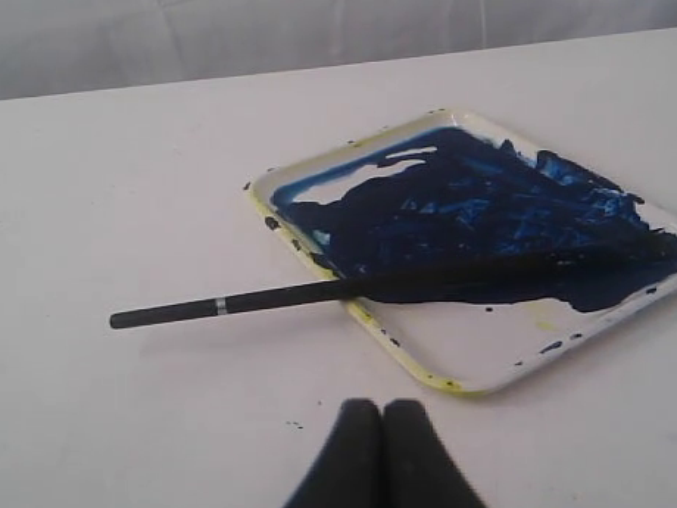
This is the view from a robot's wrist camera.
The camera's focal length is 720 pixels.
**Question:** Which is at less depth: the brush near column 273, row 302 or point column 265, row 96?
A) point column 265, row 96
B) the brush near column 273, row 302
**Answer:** B

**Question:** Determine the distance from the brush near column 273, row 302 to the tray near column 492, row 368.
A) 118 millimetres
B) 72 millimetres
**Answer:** A

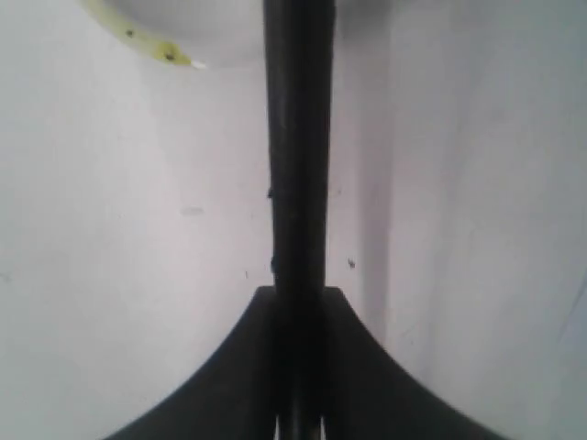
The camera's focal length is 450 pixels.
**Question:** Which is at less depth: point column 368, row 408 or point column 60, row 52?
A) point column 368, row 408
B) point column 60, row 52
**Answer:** A

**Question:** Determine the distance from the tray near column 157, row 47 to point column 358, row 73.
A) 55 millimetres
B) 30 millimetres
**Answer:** A

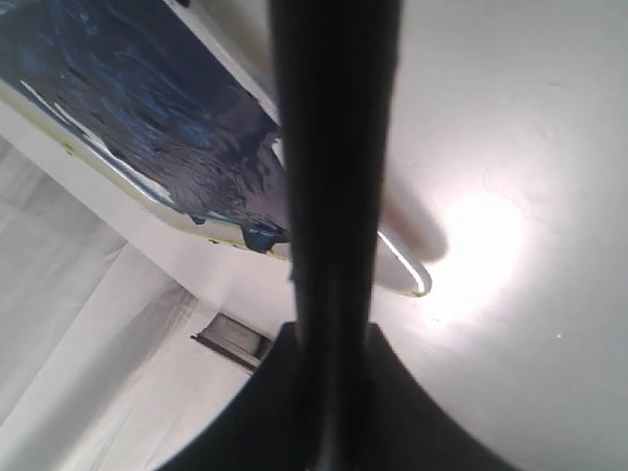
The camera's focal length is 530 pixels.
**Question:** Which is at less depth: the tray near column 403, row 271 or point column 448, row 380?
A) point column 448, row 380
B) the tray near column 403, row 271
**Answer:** B

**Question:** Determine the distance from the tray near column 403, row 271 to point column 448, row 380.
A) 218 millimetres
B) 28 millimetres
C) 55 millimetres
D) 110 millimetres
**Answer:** A

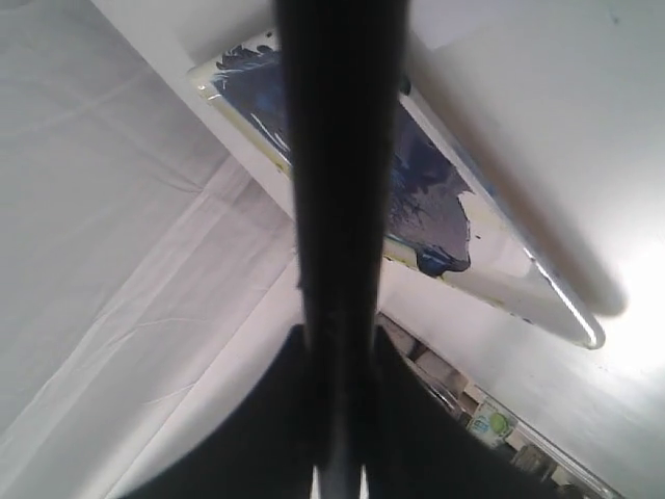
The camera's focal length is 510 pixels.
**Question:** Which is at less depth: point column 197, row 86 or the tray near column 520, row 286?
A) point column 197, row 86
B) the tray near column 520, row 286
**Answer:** B

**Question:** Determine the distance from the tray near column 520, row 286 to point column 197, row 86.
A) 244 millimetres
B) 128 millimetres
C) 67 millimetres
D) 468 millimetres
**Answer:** A

